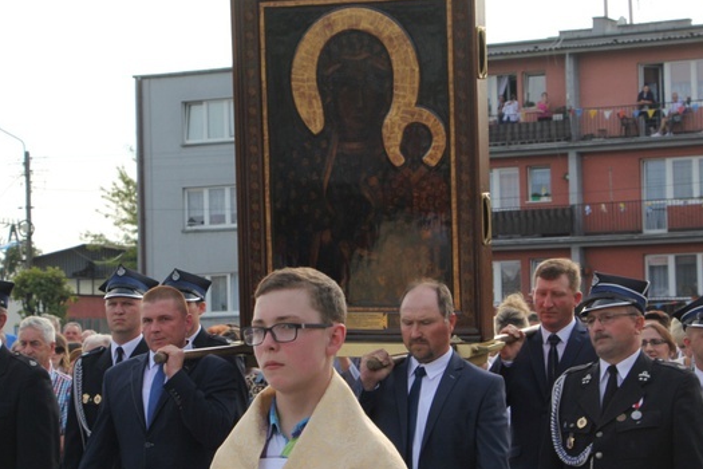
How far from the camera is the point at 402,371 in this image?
8.27 m

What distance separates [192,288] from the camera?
401 inches

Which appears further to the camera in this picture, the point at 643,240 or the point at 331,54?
the point at 643,240

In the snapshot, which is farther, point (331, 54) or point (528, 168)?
point (528, 168)

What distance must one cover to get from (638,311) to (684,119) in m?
44.1

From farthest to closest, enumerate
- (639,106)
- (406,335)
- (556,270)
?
(639,106) > (556,270) > (406,335)

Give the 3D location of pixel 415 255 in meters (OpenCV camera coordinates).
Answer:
(0.45, 0.14, 10.45)

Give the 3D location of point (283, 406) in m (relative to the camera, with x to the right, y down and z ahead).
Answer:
(-0.21, 0.53, 4.69)

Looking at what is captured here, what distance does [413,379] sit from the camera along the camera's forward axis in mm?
8181

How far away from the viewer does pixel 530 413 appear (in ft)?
31.0

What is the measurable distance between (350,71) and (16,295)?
33.3 meters

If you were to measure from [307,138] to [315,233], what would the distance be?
2.22 feet

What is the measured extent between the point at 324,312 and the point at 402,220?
5.83m

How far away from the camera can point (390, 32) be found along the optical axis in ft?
34.1

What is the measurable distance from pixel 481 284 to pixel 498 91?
4430cm

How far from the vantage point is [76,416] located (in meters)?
9.44

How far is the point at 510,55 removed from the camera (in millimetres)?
52830

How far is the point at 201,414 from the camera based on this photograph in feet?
26.6

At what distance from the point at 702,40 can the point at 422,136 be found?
137 feet

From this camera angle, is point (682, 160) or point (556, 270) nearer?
point (556, 270)

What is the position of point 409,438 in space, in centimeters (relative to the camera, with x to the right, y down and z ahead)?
(31, 109, 802)

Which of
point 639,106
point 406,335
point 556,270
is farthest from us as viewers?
point 639,106

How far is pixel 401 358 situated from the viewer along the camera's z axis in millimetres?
8447
